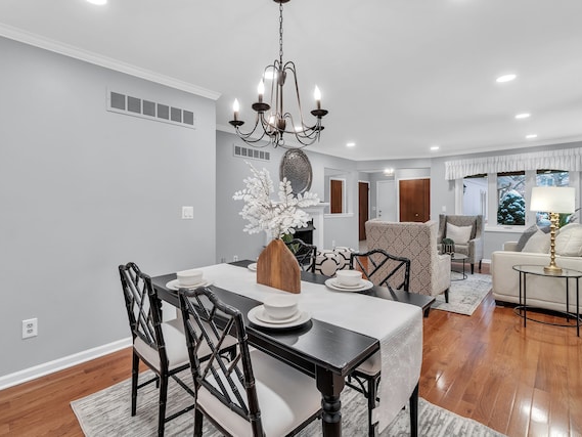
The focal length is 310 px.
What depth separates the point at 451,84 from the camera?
119 inches

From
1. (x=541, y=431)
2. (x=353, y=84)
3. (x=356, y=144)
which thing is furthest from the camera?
(x=356, y=144)

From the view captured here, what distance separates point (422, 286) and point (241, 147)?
3.13 metres

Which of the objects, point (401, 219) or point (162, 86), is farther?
point (401, 219)

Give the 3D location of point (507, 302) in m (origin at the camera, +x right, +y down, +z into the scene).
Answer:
(2.61, 1.01, 3.68)

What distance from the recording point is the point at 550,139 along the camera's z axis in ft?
17.5

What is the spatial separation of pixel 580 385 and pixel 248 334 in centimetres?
237

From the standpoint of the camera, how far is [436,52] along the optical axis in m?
2.40

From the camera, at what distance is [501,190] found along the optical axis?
20.3 feet

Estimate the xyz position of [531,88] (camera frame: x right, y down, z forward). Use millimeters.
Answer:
(2429, -1312, 3094)

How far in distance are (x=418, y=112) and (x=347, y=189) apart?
3.78 metres

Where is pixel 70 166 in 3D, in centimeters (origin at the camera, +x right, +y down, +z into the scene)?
(-169, -40, 234)

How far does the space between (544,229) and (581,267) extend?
1.13 metres

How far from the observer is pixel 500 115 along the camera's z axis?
3.95 metres

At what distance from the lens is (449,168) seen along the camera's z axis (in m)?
6.53

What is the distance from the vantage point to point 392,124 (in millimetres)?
4470

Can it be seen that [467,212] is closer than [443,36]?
No

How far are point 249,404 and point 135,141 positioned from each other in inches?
94.6

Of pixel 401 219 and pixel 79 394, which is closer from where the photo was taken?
pixel 79 394

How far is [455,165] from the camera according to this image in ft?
21.2

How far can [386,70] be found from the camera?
106 inches

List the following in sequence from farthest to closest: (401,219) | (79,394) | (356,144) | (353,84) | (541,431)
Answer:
(401,219) > (356,144) > (353,84) > (79,394) > (541,431)

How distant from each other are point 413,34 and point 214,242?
2542 millimetres
